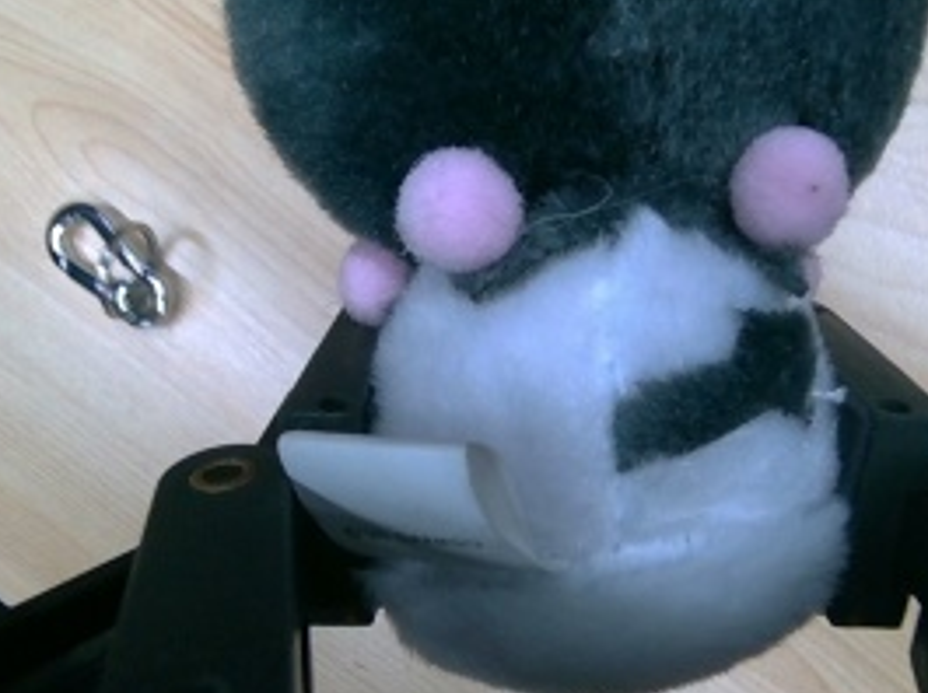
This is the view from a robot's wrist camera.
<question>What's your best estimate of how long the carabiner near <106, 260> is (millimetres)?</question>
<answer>47 mm.</answer>
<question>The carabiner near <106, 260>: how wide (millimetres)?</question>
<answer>25 mm.</answer>
